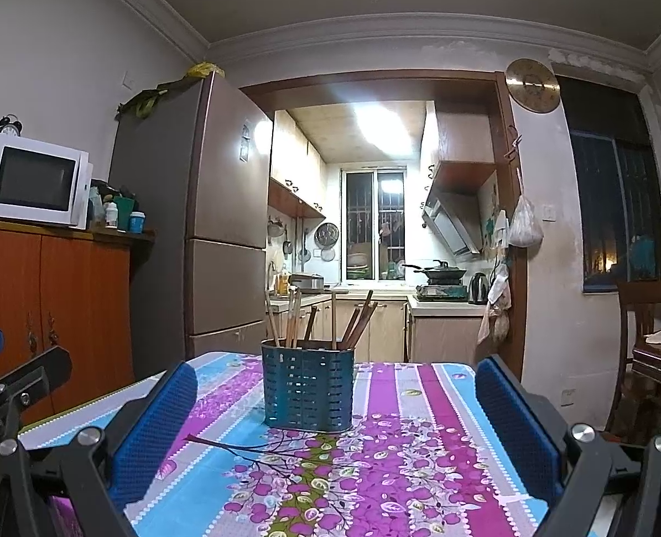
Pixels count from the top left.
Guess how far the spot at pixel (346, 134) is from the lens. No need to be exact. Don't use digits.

Three hundred eleven centimetres.

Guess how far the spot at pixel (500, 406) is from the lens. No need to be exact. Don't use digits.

Nine centimetres.

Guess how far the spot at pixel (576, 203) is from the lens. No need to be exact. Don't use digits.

One hundred forty-four centimetres.

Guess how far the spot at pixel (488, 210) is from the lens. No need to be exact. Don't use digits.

Two hundred seventeen centimetres.

